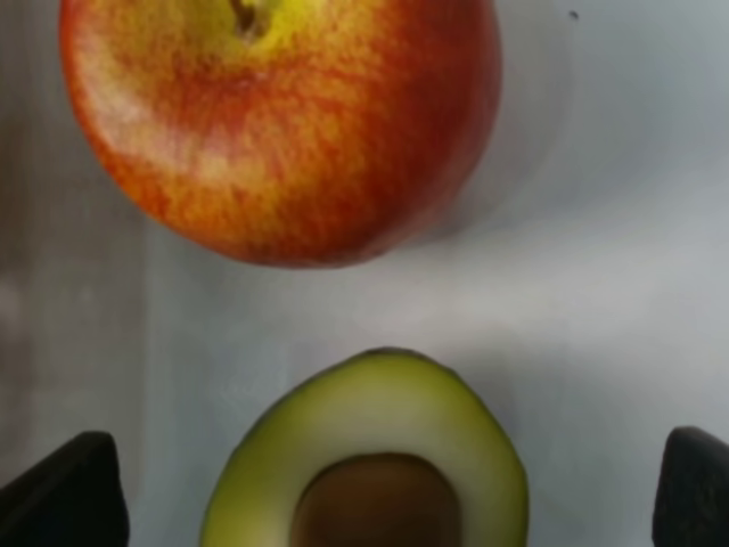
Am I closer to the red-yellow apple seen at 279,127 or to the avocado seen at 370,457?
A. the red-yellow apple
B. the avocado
B
